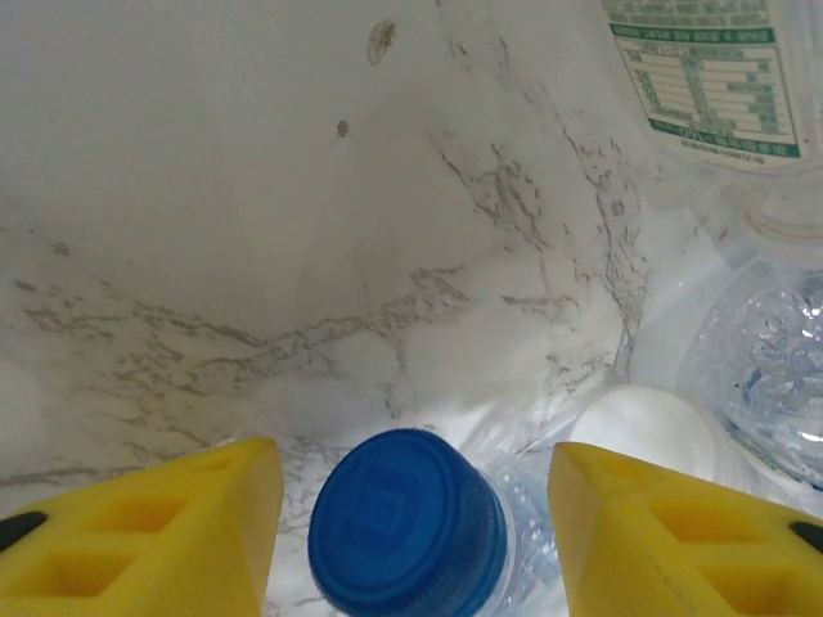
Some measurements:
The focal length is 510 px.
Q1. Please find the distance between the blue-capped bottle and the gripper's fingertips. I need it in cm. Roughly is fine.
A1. 2 centimeters

